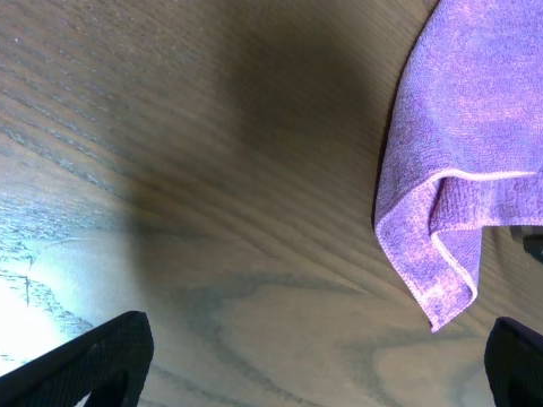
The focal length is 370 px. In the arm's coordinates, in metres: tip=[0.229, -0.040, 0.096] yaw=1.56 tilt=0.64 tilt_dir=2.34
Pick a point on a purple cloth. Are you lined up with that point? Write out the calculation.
Purple cloth: at (473, 171)
Going straight down, the gripper lands at: (216, 263)
Gap right in the image ~ 0.147 m
Gap up in the image ~ 0.053 m
Image right, in the arm's axes = (cos(yaw), sin(yaw)) = (cos(1.56), sin(1.56)) = (0.011, 1.000)
Image up, in the arm's axes = (-sin(yaw), cos(yaw)) = (-1.000, 0.011)
Move = gap right * image right + gap up * image up = 0.147 * (0.011, 1.000) + 0.053 * (-1.000, 0.011) = (-0.051, 0.148) m
Target = tip + move = (0.229, -0.040) + (-0.051, 0.148) = (0.178, 0.108) m
Length of the move = sqrt((-0.051)**2 + 0.148**2) = 0.157 m
Lined up (within 0.02 m)? 0.157 >= 0.02, so no
